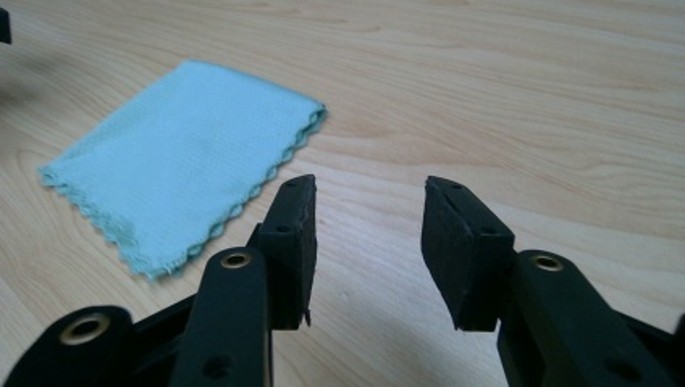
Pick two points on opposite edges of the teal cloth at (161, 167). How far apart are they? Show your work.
True size ≈ 12.9 cm
Endpoints: (101, 228), (252, 78)
Size in the image = √((252 - 101)² + (228 - 78)²) = 213 px
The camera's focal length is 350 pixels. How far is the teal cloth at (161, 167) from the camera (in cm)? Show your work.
Distance from the camera = focal length × true size / size in the image = 350 × 12.9 / 213 = 21.2 cm
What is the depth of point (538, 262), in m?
0.07
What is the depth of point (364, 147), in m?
0.19
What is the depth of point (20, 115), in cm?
25.3
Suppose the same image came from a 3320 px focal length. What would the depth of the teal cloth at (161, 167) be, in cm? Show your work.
Distance from the camera = focal length × true size / size in the image = 3320 × 12.9 / 213 = 201.1 cm
